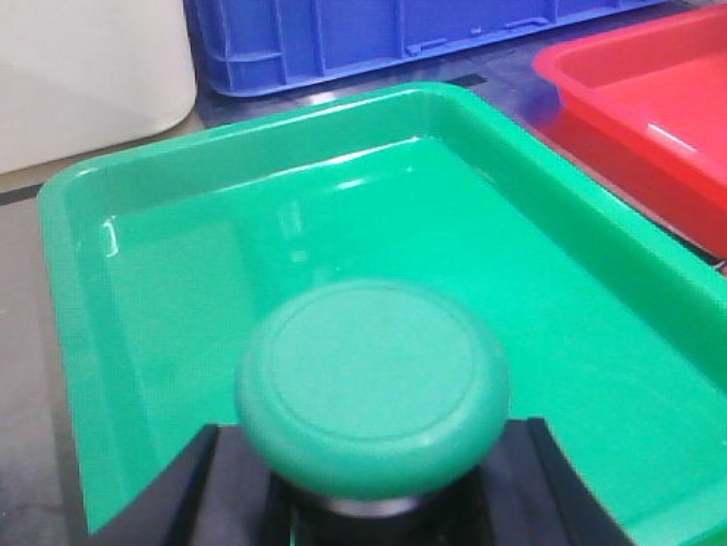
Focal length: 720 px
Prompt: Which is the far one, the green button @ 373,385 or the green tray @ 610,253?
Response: the green tray

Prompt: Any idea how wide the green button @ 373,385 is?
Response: about 34mm

